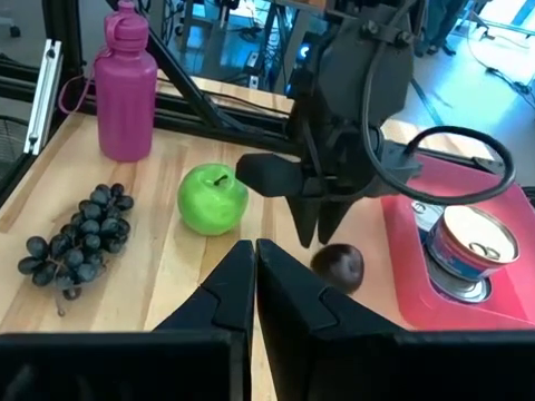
More than 0.04 metres wide: is that true of the green apple? Yes.
If you stretched a string from the tin can at 472,245 straight to the green apple at 212,196, how long would it be? Round it. 0.29 metres.
